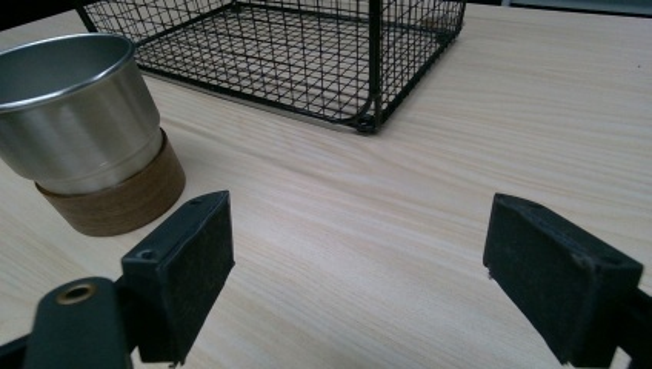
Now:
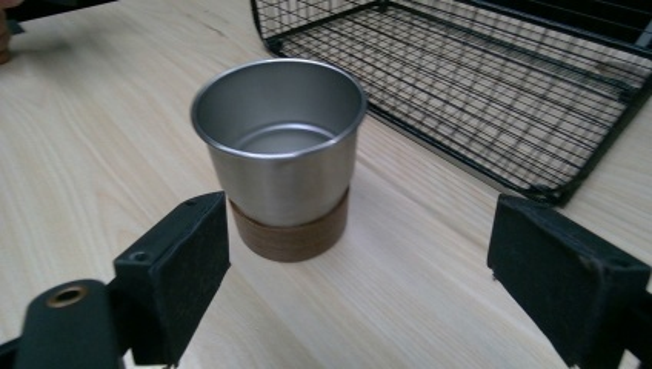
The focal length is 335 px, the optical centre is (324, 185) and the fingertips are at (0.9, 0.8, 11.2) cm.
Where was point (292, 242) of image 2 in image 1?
[111, 208]
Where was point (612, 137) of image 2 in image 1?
[425, 67]
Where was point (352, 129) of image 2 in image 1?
[118, 64]
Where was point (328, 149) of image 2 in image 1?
[95, 84]
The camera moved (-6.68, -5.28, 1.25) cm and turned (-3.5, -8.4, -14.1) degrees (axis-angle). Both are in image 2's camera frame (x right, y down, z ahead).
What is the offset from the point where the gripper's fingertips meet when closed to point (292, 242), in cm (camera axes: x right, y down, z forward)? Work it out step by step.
Match in image 1: (111, 208)
Lens distortion: small
Without the rotation = (111, 208) rotated by (3.5, 8.4, 14.1) degrees = (177, 144)
Shift in x = 177 - 292 = -115 px
Pixels from centre = 177 - 324 = -147 px
Depth = (focal length · move right - pixels from centre · move ahead) / shift = (335 · (-6.68) - (-147) · 1.25) / (-115) = (-2237.8 - (-183.75)) / (-115) = -2054.05 / (-115) = 17.9 cm
Right of the camera = (x - centre x) · depth / focal length = (292 - 324) · 17.9 / 335 = -1.7 cm
Down from the camera = (y - centre y) · depth / focal length = (242 - 185) · 17.9 / 335 = 3.0 cm
Offset = (right, down, depth) - fingertips = (-1.7, 3.0, 17.9) - (0.9, 0.8, 11.2) = (-2.6, 2.2, 6.7) cm
Between the fingers? no
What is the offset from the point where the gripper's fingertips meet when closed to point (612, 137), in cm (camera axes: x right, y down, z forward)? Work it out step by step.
Match in image 1: (425, 67)
Lens distortion: small
Without the rotation = (425, 67) rotated by (3.5, 8.4, 14.1) degrees = (515, 72)
Shift in x = 515 - 612 = -97 px
Pixels from centre = 515 - 324 = 191 px
Depth = (focal length · move right - pixels from centre · move ahead) / shift = (335 · (-6.68) - 191 · 1.25) / (-97) = (-2237.8 - 238.75) / (-97) = -2476.55 / (-97) = 25.5 cm
Right of the camera ≈ 22.2 cm
Down from the camera ≈ -3.7 cm
Offset = (right, down, depth) - fingertips = (22.2, -3.7, 25.5) - (0.9, 0.8, 11.2) = (21.3, -4.5, 14.3) cm
Between the fingers? no
